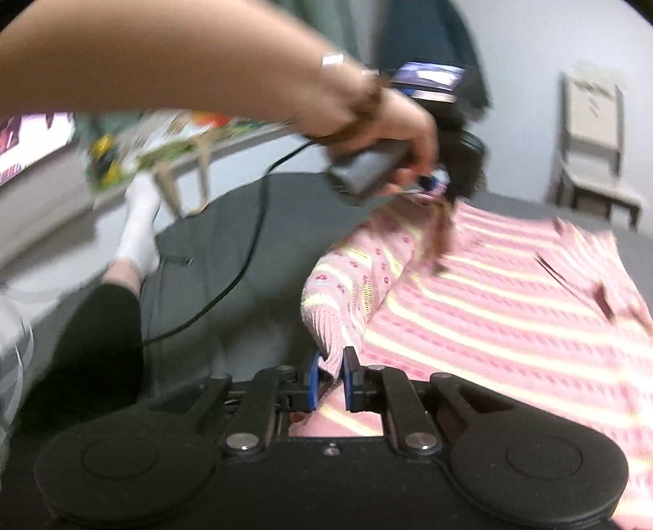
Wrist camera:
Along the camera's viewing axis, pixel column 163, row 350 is 0.333 metres out.
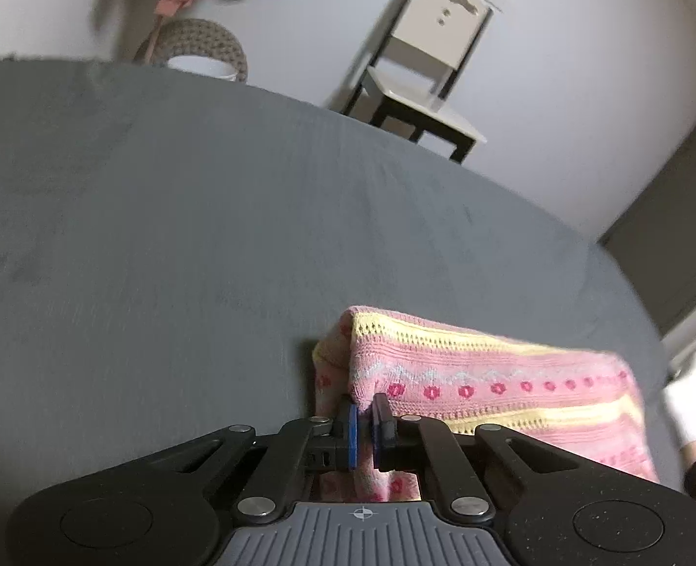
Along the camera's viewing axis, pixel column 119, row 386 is 0.127 metres out.
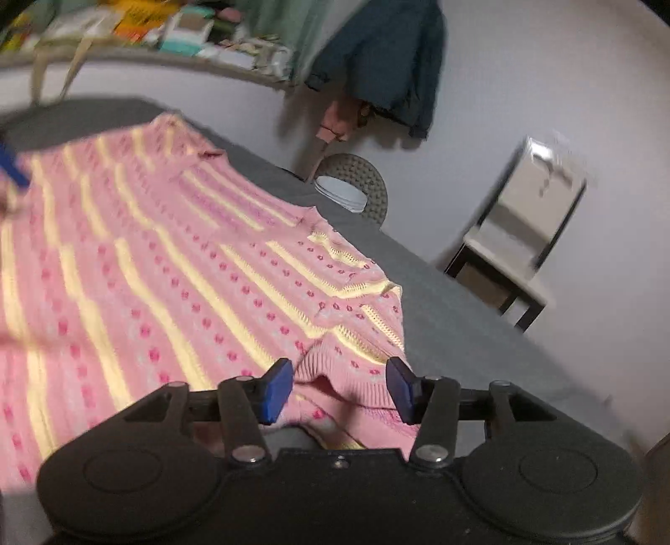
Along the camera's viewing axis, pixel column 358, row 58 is 0.981 metres out.
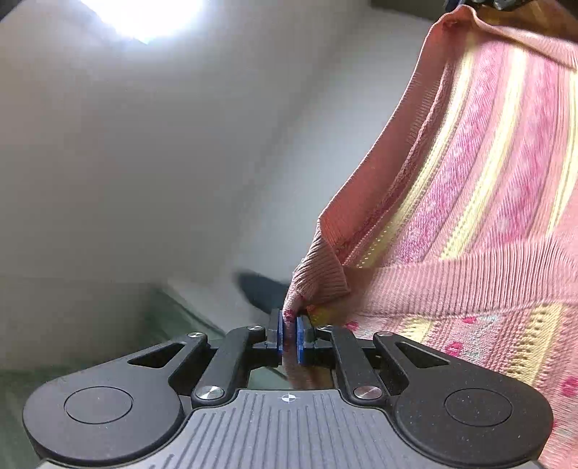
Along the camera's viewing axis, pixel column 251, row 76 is 1.450 metres out.
